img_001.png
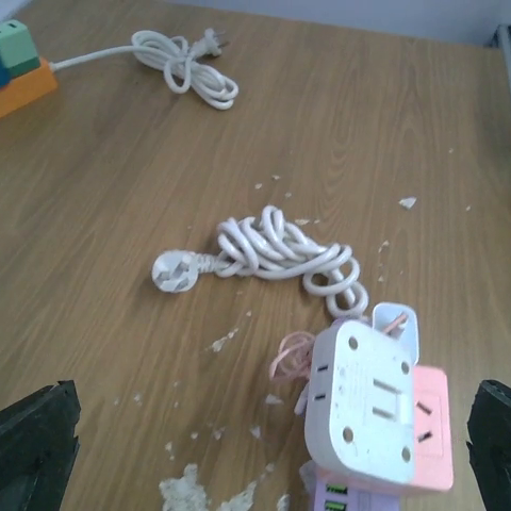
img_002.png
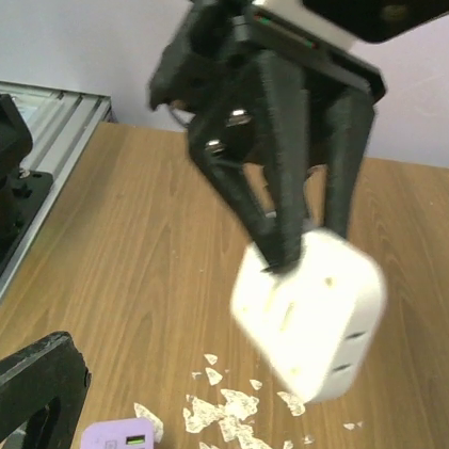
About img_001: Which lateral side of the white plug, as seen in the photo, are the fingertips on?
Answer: Right.
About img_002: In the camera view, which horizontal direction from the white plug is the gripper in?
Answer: Left.
